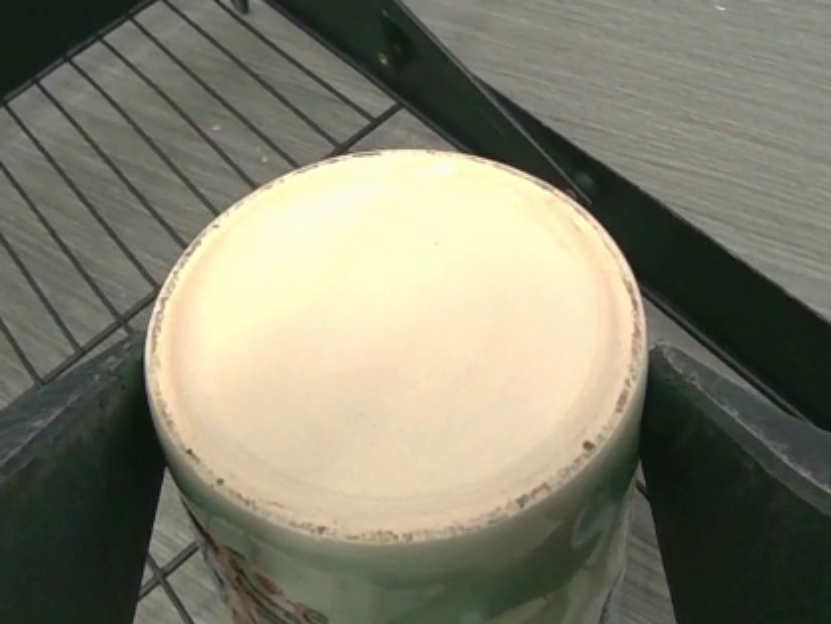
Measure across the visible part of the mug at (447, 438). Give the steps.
Actual size ≈ 6.3 cm
Opposite edges: (160, 438), (636, 438)
Size in the image = 636 − 160 = 476 px
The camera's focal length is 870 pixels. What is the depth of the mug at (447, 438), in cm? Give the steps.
Depth = focal length × actual size / size in the image = 870 × 6.3 / 476 = 11.5 cm
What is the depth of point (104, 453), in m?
0.114
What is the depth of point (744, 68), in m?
0.357
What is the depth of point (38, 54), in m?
0.395
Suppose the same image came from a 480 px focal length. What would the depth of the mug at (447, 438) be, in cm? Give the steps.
Depth = focal length × actual size / size in the image = 480 × 6.3 / 476 = 6.4 cm
